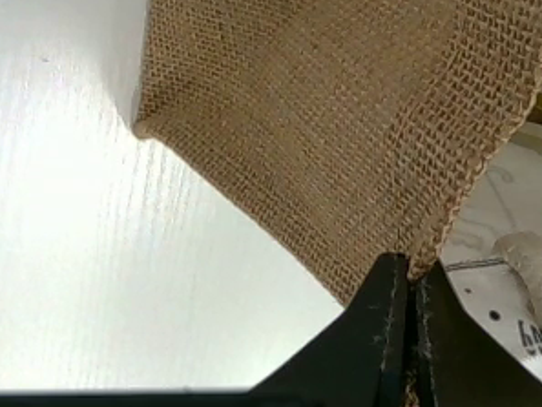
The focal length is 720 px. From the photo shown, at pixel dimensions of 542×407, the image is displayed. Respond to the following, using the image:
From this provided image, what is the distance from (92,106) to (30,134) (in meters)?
0.02

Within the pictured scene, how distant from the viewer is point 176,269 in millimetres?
290

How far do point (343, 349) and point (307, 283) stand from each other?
9.32 inches

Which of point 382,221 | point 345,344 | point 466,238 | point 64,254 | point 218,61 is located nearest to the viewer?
point 345,344

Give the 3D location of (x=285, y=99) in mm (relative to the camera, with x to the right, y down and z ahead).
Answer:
(4, -26, 178)

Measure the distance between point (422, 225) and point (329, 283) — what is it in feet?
0.11

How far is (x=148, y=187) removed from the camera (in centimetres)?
26.8

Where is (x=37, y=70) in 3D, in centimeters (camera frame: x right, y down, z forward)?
(-7.0, -4.1, 23.2)

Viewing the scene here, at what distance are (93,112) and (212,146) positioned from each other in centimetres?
5.6

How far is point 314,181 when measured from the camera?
0.17m

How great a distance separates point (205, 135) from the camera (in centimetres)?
21.3

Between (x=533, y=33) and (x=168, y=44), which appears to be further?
(x=168, y=44)

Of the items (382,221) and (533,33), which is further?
(382,221)

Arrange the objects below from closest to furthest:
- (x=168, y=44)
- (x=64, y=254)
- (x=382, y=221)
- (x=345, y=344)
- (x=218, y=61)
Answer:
(x=345, y=344)
(x=382, y=221)
(x=218, y=61)
(x=168, y=44)
(x=64, y=254)

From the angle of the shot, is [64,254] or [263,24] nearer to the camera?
[263,24]

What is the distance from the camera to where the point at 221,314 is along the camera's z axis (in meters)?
0.31

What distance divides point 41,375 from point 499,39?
0.23 metres

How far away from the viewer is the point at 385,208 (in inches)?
5.69

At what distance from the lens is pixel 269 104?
0.604ft

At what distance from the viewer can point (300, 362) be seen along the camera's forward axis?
8.9 cm

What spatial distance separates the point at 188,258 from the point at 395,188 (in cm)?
16.1

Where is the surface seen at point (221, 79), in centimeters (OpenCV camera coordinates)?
(-1.3, -3.5, 20.6)

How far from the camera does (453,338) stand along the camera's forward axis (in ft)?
0.31
